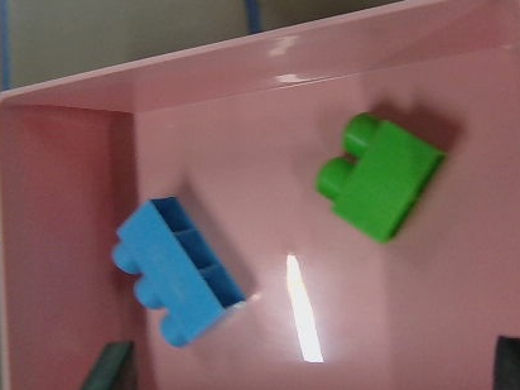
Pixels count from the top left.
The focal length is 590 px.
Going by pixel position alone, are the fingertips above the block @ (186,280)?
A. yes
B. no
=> B
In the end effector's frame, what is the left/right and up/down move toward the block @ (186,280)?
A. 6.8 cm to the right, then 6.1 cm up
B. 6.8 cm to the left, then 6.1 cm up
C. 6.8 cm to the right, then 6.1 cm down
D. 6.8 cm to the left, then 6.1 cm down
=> D
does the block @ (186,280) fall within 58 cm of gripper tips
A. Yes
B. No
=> A
